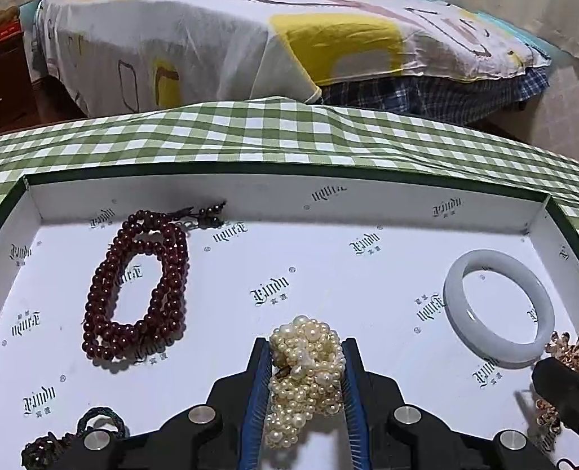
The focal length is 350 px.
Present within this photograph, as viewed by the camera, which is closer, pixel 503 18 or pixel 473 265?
pixel 473 265

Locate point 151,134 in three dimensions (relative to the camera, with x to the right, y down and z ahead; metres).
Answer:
(-0.105, -0.078, 0.245)

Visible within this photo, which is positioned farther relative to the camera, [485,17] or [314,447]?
[485,17]

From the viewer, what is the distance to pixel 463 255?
171 mm

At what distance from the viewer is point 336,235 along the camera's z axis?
0.601 ft

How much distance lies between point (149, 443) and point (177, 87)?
0.496 meters

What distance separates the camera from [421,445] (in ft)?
0.193

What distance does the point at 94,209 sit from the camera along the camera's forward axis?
17.5 centimetres

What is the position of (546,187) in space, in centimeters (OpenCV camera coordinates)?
(27.3, -5.8, 29.7)

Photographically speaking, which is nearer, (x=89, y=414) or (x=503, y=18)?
(x=89, y=414)

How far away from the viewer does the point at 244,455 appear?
2.48 inches

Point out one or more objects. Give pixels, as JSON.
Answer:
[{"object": "coiled dark red bead bracelet", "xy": [137, 289]}]

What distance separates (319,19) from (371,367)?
365 millimetres

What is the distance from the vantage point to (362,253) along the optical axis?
17.5 centimetres

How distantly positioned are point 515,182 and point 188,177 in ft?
0.985

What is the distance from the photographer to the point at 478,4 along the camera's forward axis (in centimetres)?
111.6

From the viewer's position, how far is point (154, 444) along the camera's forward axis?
60 millimetres

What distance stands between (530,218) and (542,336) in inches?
3.49
